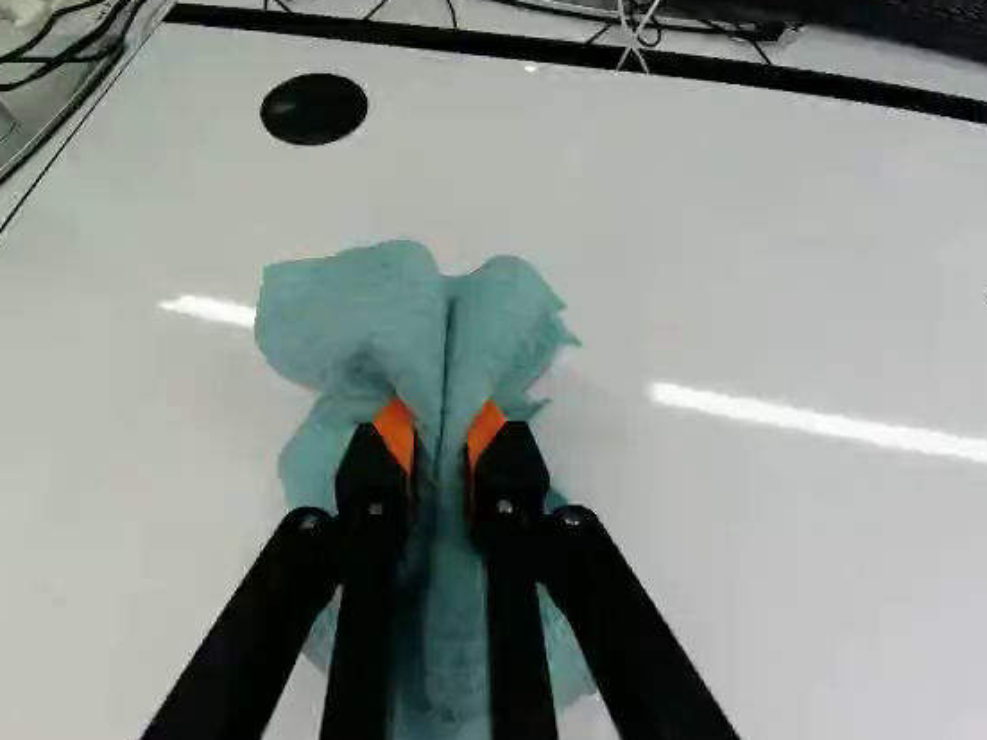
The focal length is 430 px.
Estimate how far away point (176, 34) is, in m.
0.388
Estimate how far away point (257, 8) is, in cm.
40.0
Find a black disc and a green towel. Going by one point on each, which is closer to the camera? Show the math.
Black disc: pixel (319, 106), depth: about 34.6 cm
Green towel: pixel (437, 346), depth: about 14.8 cm
Depths: 14.8 < 34.6
Closer: green towel
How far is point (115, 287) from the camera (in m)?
0.263
